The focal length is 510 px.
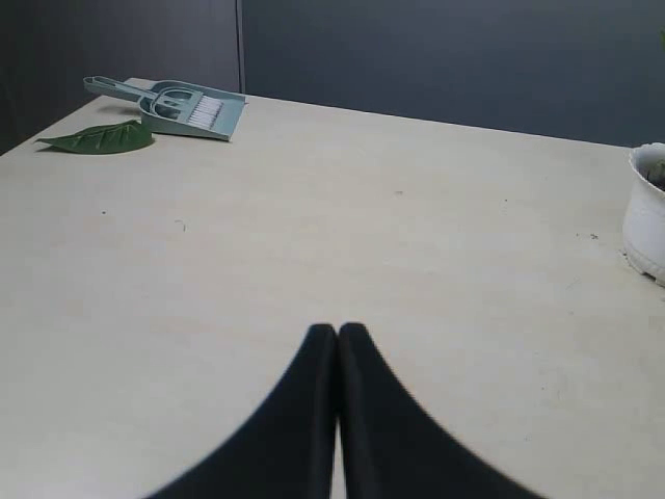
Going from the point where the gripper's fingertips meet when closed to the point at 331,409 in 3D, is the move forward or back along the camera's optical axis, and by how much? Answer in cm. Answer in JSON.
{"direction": "back", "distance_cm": 2.9}

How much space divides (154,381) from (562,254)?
34.0 centimetres

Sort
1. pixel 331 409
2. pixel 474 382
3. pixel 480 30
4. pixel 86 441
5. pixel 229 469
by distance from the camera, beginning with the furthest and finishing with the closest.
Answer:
1. pixel 480 30
2. pixel 474 382
3. pixel 86 441
4. pixel 331 409
5. pixel 229 469

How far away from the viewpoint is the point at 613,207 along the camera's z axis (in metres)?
0.513

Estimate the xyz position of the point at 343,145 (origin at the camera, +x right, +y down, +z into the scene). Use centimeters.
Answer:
(1.5, -9.4, 59.3)

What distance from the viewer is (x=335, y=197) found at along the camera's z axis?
1.624 feet

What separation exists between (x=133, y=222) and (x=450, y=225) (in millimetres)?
278

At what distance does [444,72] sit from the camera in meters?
0.883

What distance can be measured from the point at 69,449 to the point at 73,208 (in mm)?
237

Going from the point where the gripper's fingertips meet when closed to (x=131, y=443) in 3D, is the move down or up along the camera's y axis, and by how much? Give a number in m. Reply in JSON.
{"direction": "down", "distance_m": 0.083}

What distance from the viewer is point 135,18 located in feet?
2.986

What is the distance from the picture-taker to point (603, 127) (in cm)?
88.5

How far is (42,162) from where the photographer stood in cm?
50.6

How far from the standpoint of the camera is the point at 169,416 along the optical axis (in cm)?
28.8

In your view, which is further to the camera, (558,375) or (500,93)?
(500,93)

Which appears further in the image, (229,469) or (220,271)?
(220,271)

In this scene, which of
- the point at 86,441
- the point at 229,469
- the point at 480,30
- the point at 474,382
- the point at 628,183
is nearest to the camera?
the point at 229,469

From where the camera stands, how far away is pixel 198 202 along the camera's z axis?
18.52 inches

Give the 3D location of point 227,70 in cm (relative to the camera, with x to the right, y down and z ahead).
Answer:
(-19.2, -28.9, 95.5)

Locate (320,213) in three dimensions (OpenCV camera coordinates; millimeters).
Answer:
(-9, -11, 469)

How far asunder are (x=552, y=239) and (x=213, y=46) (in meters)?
0.708

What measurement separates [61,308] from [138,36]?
0.719 m

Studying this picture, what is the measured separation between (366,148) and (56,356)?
38.3 centimetres

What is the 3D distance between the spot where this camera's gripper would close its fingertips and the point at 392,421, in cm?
4.4

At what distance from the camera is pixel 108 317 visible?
1.132 feet

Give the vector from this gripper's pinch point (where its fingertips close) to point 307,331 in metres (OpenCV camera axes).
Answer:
(-0.017, 0.039, 0.225)

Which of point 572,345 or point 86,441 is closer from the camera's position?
point 86,441
